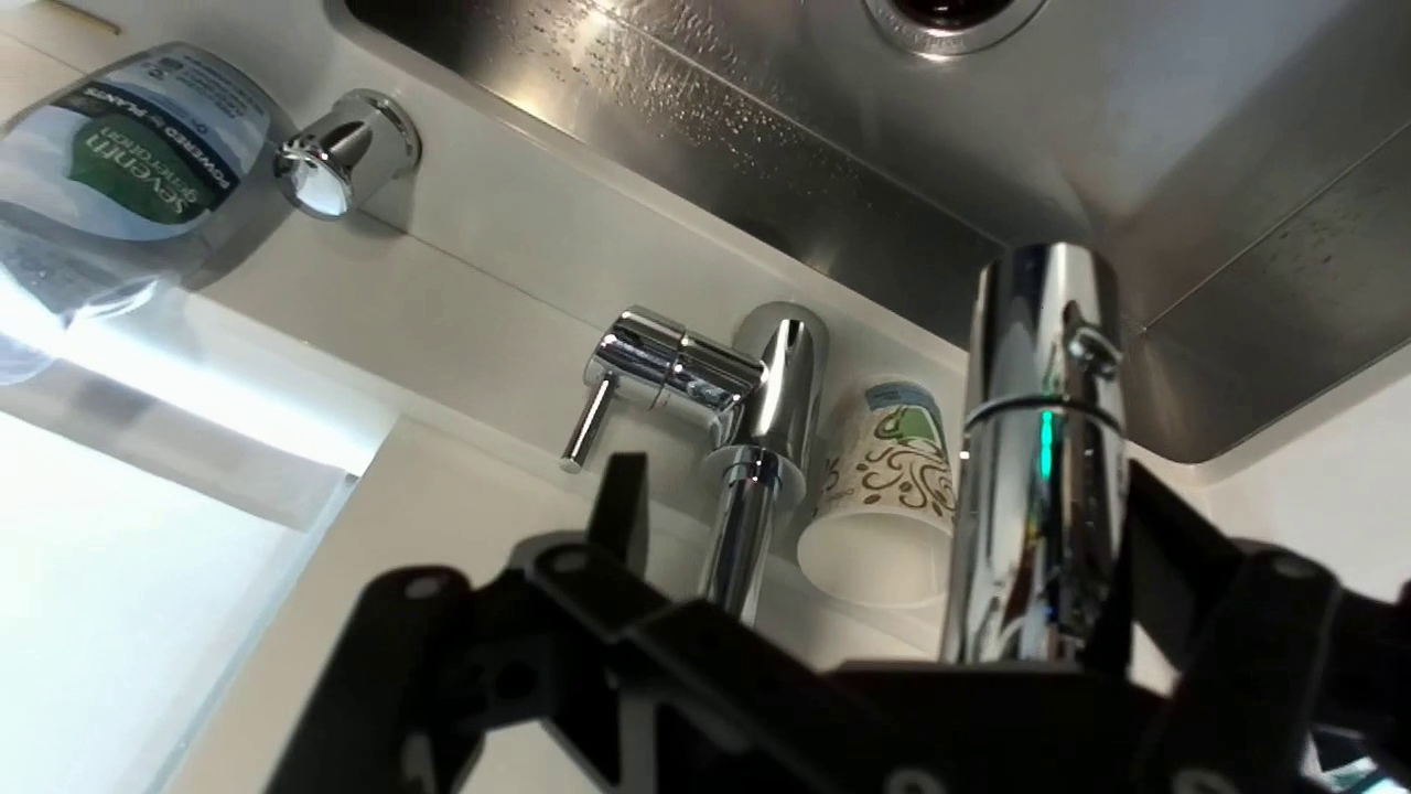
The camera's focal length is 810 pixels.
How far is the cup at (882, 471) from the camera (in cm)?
45.9
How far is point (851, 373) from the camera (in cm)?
47.8
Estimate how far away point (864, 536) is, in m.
0.422
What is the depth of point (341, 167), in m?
0.380
